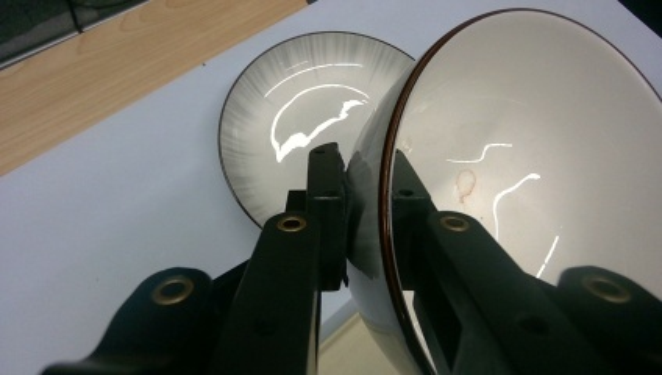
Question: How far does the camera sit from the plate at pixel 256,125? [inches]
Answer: Seen from the camera, the plate at pixel 256,125 lies at a depth of 10.4in.

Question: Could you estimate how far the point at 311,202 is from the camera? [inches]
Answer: Measured from the camera, the point at 311,202 is 3.3in away.

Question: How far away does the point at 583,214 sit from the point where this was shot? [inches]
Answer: From where the picture was taken, the point at 583,214 is about 4.6in away.

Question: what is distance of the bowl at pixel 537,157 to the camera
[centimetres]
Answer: In camera coordinates, the bowl at pixel 537,157 has a depth of 12.2cm.

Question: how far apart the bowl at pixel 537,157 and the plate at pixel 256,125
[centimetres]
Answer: In the real scene, the bowl at pixel 537,157 and the plate at pixel 256,125 are separated by 19.8cm, point to point.

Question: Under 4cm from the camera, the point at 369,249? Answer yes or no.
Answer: No.

